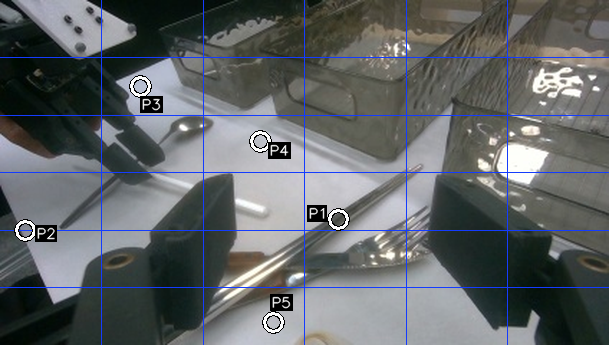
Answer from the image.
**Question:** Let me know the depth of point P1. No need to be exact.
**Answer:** Around 23 cm

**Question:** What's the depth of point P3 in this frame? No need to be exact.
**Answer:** Around 47 cm

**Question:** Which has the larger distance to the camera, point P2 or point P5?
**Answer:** Point P2

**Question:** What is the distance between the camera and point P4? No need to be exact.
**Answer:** Around 32 cm

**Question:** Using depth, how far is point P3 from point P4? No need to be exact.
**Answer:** Around 27 cm

